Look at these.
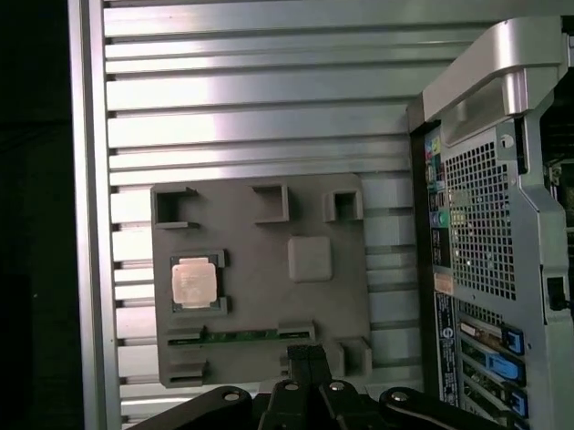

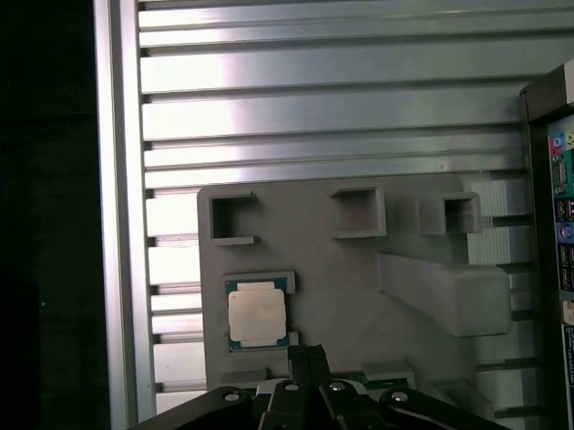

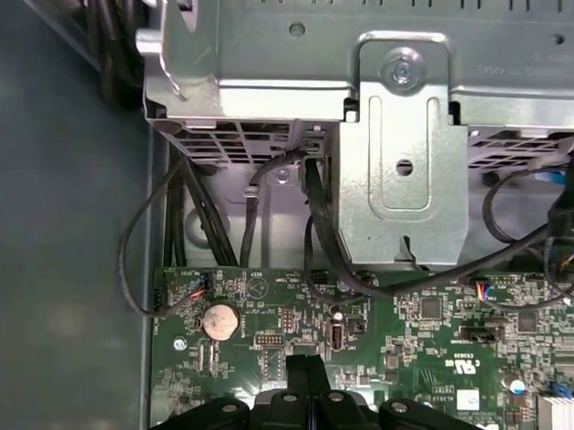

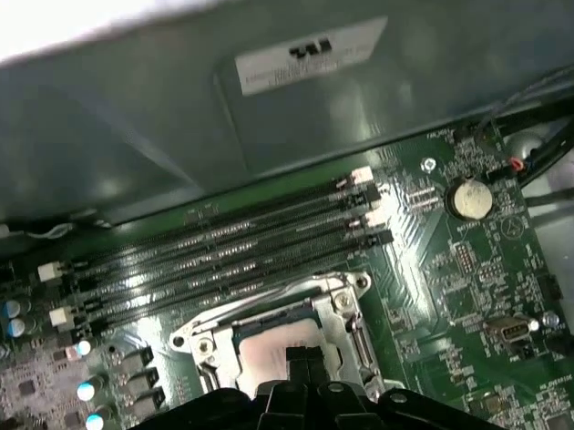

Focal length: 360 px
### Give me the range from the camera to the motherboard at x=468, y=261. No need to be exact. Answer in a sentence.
It's about 184 millimeters away.

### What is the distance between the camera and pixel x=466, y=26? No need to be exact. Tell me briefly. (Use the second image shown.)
Roughly 310 millimeters from the viewpoint.

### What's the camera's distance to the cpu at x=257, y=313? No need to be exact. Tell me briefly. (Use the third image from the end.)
About 274 millimeters.

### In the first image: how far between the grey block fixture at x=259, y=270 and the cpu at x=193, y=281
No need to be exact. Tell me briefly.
Close to 66 millimeters.

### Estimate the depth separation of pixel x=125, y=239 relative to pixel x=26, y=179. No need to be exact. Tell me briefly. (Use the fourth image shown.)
Something like 79 millimeters.

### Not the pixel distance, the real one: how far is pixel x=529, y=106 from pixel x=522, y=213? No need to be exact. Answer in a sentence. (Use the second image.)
My estimate is 87 millimeters.

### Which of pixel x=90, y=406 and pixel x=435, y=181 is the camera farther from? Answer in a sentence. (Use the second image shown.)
Pixel x=90, y=406, it's more distant.

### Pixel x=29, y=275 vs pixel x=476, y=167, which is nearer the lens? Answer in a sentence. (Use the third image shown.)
That would be pixel x=29, y=275.

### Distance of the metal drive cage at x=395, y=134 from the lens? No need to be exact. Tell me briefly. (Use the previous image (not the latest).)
135 millimeters or so.

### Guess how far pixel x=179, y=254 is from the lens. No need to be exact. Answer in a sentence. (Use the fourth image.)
It's 176 millimeters away.

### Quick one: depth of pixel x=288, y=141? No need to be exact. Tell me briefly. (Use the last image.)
Somewhere near 133 millimeters.

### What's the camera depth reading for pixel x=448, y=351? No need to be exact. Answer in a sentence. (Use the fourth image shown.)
It's about 180 millimeters away.

